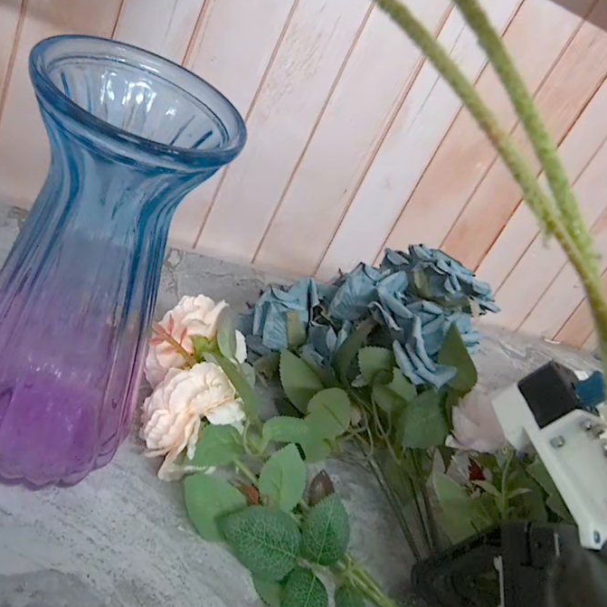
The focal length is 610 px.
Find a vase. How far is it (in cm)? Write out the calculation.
Pixel: (49, 408)
Edges: (47, 485), (148, 51)
Size in the image = √((148 − 47)² + (485 − 51)²) = 446 px
Physical size ≈ 22.6 cm
Depth = focal length × physical size / size in the image = 610 × 22.6 / 446 = 30.9 cm
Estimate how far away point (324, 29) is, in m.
0.561
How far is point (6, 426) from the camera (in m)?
0.316
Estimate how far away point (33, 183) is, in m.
0.580
